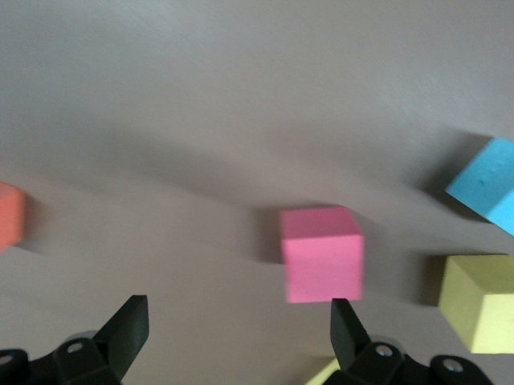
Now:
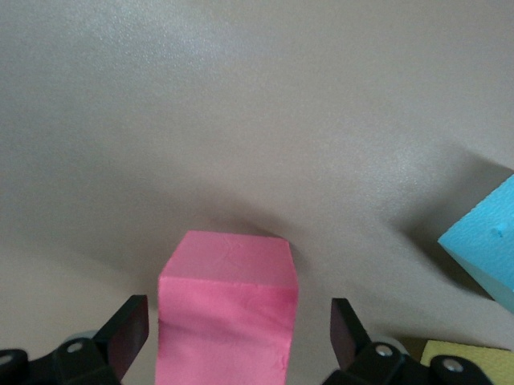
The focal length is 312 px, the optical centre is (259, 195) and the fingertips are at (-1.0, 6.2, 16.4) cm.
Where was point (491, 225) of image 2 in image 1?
[478, 177]
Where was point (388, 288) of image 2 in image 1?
[416, 226]
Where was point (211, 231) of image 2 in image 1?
[296, 209]
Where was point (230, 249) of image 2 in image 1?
[313, 218]
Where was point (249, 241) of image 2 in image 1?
[322, 211]
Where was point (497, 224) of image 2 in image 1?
[481, 177]
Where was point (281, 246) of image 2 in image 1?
[342, 211]
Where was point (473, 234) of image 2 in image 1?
[466, 184]
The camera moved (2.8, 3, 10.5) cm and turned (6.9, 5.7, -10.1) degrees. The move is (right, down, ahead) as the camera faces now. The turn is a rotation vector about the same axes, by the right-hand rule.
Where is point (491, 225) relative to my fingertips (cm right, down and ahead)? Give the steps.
Same point in image 1: (478, 177)
Lens distortion: small
Corrected for the turn = (478, 177) rotated by (-6.9, -5.7, 10.1) degrees = (433, 248)
Shift in x = 433 - 491 = -58 px
Pixels from centre = 433 - 259 = 174 px
Depth = (focal length * move right - pixels from centre * move ahead) / shift = (312 * 2.8 - 174 * 10.5) / (-58) = (873.6 - 1827) / (-58) = -953.4 / (-58) = 16.4 cm
Right of the camera = (x - centre x) * depth / focal length = (491 - 259) * 16.4 / 312 = 12.2 cm
Down from the camera = (y - centre y) * depth / focal length = (225 - 195) * 16.4 / 312 = 1.6 cm
Offset = (right, down, depth) - fingertips = (12.2, 1.6, 16.4) - (-1.0, 6.2, 16.4) = (13.2, -4.6, 0.0) cm
Is that point where the fingertips would close? no
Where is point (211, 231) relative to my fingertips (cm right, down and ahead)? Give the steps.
Same point in image 1: (296, 209)
Lens distortion: small
Corrected for the turn = (296, 209) rotated by (-6.9, -5.7, 10.1) degrees = (259, 250)
Shift in x = 259 - 211 = 48 px
Pixels from centre = 259 - 259 = 0 px
Depth = (focal length * move right - pixels from centre * move ahead) / shift = (312 * 2.8 - 0 * 10.5) / 48 = (873.6 - 0) / 48 = 873.6 / 48 = 18.2 cm
Right of the camera = (x - centre x) * depth / focal length = (211 - 259) * 18.2 / 312 = -2.8 cm
Down from the camera = (y - centre y) * depth / focal length = (231 - 195) * 18.2 / 312 = 2.1 cm
Offset = (right, down, depth) - fingertips = (-2.8, 2.1, 18.2) - (-1.0, 6.2, 16.4) = (-1.8, -4.1, 1.8) cm
Is that point where the fingertips would close? no
